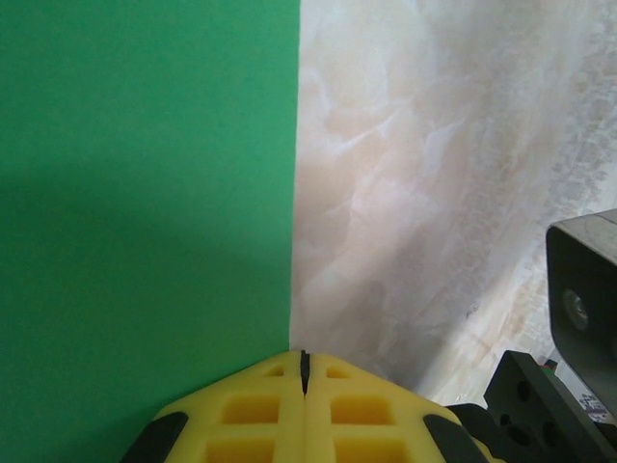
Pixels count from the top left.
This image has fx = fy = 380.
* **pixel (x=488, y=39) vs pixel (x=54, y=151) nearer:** pixel (x=54, y=151)
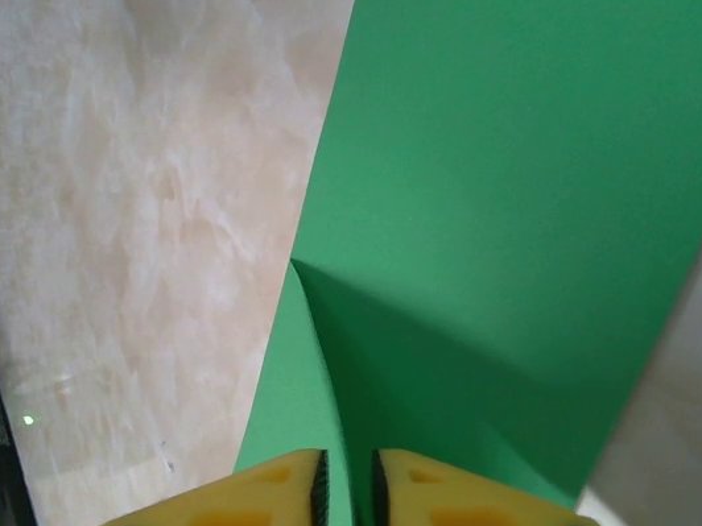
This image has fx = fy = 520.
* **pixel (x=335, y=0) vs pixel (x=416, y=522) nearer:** pixel (x=416, y=522)
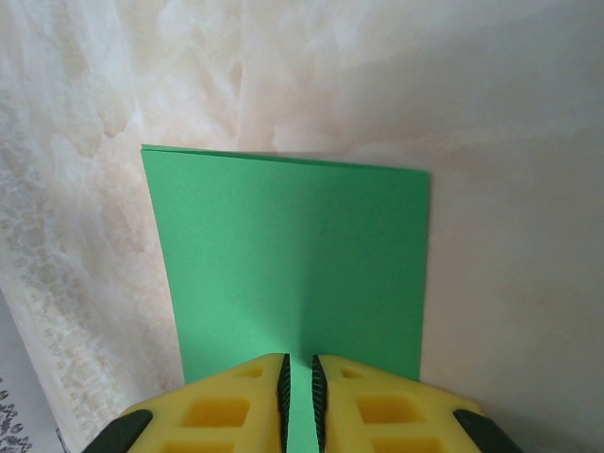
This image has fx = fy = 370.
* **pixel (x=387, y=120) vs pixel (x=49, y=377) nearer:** pixel (x=387, y=120)
